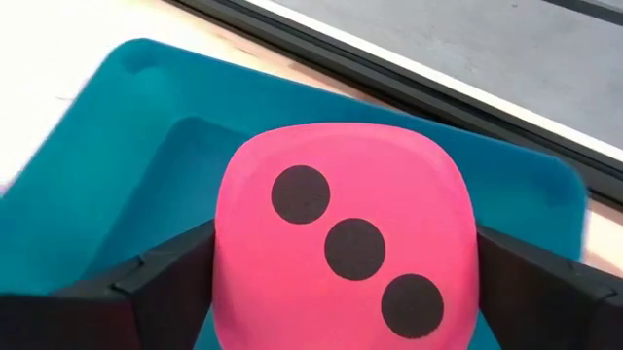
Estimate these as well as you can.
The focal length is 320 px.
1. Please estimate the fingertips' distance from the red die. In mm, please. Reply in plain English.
Straight-line range from the fingertips to the red die: 24 millimeters.
